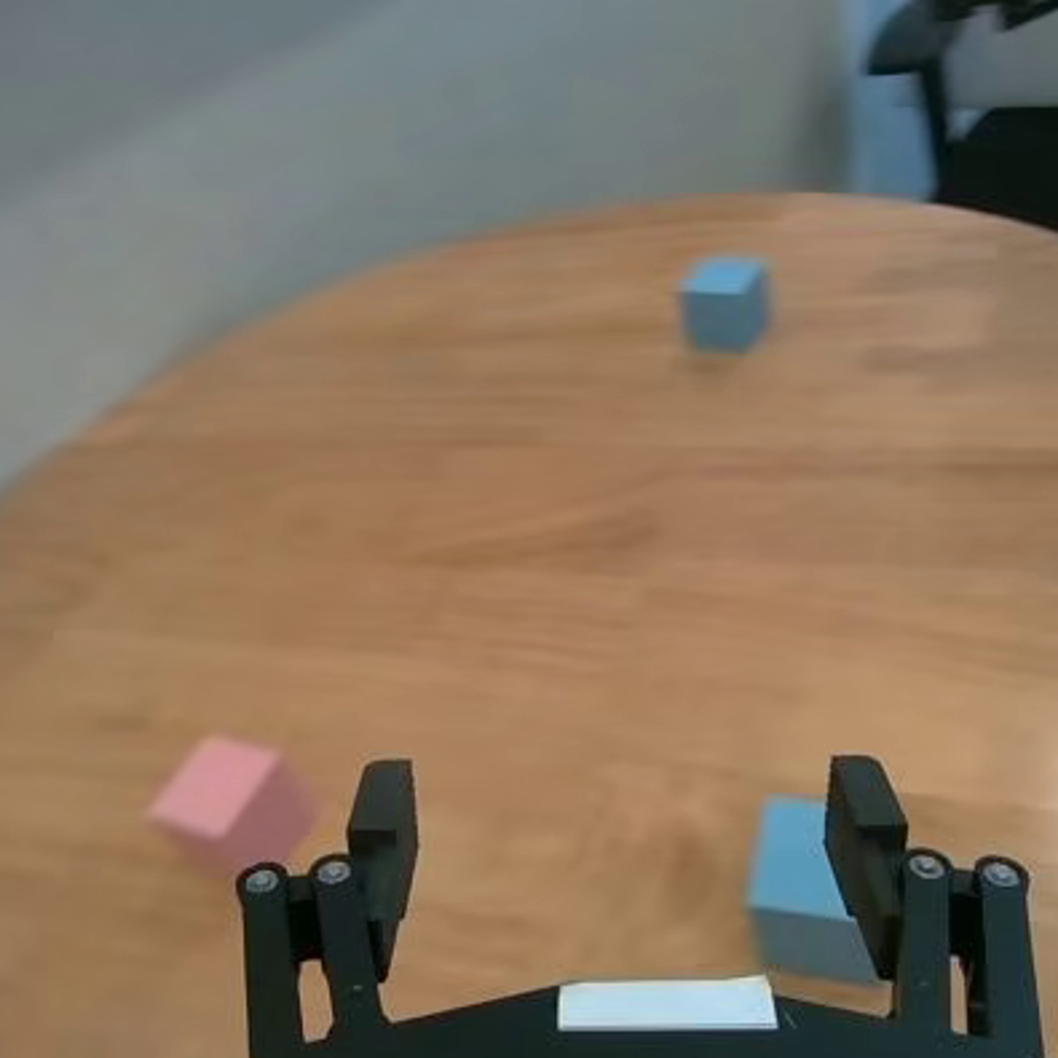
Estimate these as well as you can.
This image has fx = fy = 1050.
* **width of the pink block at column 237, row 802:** 4.1 cm
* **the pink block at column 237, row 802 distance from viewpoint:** 30.0 cm
